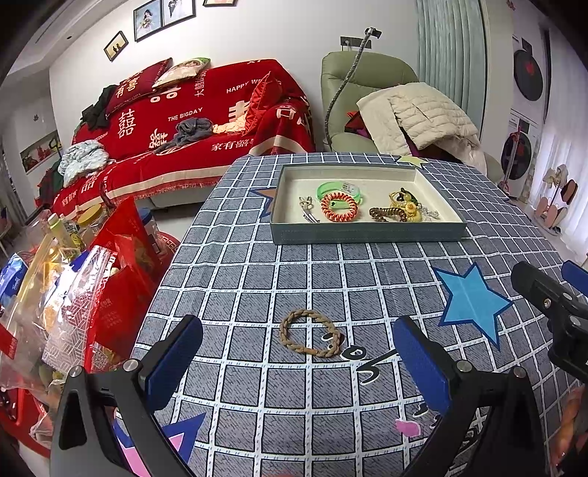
**Compute the depth difference, the surface at <244, 81> minus the surface at <286, 318>. (Unit: cm) Return JSON.**
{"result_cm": 115}

**Estimate the extra distance from the camera to the surface at <222, 156> compared with the surface at <221, 378>. (Unit: cm) Return JSON.**
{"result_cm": 93}

**How much distance separates the camera from the surface at <374, 268>, in cm? Return JSON.**
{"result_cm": 27}

